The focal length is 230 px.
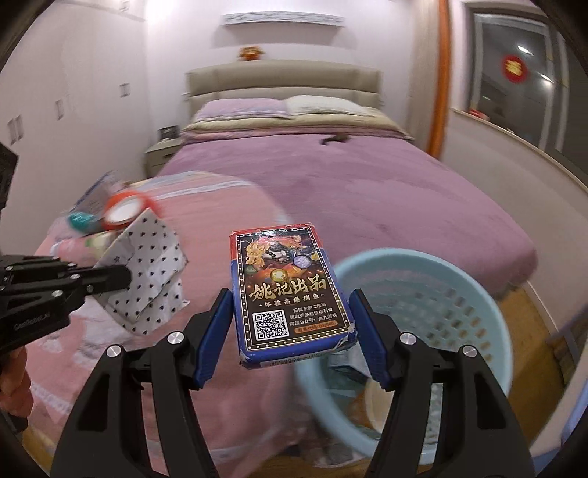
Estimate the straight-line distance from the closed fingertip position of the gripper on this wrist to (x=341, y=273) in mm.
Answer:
135

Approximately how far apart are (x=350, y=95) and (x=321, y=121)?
0.775 metres

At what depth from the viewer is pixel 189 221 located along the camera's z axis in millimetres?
301

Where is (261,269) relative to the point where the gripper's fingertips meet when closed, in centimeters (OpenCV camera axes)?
(-1.9, -1.9, -0.4)

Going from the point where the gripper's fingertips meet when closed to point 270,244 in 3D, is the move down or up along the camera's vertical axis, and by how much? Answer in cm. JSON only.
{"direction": "up", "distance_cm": 3.3}

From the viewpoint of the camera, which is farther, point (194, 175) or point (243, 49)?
point (243, 49)

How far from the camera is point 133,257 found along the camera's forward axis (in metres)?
0.137

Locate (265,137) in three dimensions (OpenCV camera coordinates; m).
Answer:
(-0.189, -0.679, 1.398)

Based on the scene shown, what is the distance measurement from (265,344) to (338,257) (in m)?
0.442

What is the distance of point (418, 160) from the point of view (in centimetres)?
115.0

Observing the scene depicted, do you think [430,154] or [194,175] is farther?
[430,154]

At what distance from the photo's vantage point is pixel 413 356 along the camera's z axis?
0.204 ft

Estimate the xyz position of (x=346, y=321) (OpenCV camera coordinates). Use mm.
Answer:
(25, 40, 102)

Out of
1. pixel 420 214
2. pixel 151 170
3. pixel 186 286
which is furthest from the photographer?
pixel 151 170

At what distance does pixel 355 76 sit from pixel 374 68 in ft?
1.136

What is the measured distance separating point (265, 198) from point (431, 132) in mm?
2233

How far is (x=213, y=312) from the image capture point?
0.092 m

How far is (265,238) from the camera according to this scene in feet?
0.470

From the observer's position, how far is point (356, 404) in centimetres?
27.7

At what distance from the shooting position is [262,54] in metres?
1.639

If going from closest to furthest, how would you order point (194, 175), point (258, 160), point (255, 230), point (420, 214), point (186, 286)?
point (255, 230), point (186, 286), point (194, 175), point (420, 214), point (258, 160)

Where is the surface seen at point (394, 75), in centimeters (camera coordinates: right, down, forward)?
(111.2, -180.9, 184.4)

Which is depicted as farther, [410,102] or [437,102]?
[410,102]

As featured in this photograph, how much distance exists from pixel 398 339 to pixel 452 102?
2402mm

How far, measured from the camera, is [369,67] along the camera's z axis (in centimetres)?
178.9

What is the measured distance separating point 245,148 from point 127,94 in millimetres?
1400

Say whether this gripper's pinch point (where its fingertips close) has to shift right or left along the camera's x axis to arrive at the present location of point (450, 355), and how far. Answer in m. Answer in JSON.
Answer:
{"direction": "right", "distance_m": 0.060}
